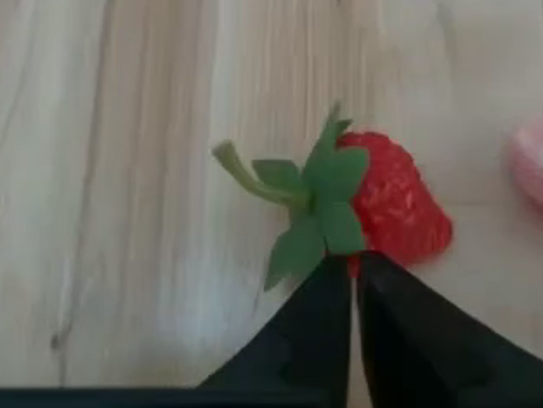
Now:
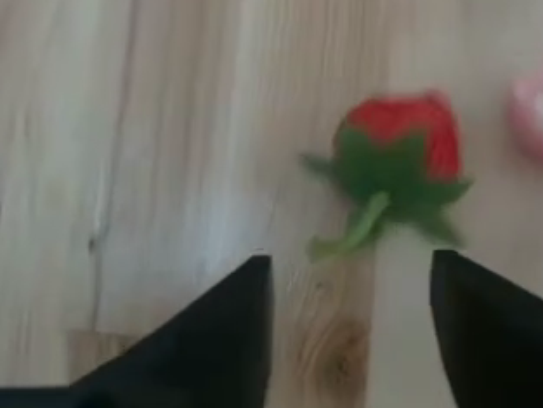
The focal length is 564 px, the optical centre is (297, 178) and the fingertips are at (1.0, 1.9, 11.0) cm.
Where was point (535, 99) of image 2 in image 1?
[541, 149]
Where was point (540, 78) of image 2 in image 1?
out of view
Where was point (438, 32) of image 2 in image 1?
[427, 85]
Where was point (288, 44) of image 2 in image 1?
[265, 107]
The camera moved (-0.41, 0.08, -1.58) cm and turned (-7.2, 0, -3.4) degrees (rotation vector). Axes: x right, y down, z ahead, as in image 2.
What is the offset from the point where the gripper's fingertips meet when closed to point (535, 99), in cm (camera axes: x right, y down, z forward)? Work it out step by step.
Match in image 1: (541, 149)
Lens distortion: small
Corrected for the turn = (541, 149) rotated by (7.2, 0, 3.4) degrees = (548, 92)
Disparity in x = 548 - 535 = 13 px
Pixels from centre = 548 - 297 = 251 px
Depth = (focal length * move right - pixels from centre * move ahead) / disparity = (564 * (-0.41) - 251 * (-1.58)) / 13 = (-231.24 - (-396.58)) / 13 = 165.34 / 13 = 12.7 cm
Right of the camera = (x - centre x) * depth / focal length = (535 - 297) * 12.7 / 564 = 5.4 cm
Down from the camera = (y - centre y) * depth / focal length = (99 - 178) * 12.7 / 564 = -1.8 cm
From the fingertips = (right, down, depth) - fingertips = (5.4, -1.8, 12.7) - (1.0, 1.9, 11.0) = (4.4, -3.7, 1.7) cm
Would closing now pinch that exact spot? no
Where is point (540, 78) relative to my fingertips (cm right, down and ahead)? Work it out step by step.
Match in image 1: out of view, so can't triangulate
Depth ≈ 13.3 cm
Right of the camera = (x - centre x) * depth / focal length = (540 - 297) * 13.3 / 564 = 5.7 cm
Down from the camera = (y - centre y) * depth / focal length = (78 - 178) * 13.3 / 564 = -2.4 cm
From the fingertips = (right, down, depth) - fingertips = (5.7, -2.4, 13.3) - (1.0, 1.9, 11.0) = (4.7, -4.3, 2.3) cm
Would closing now pinch that exact spot? no
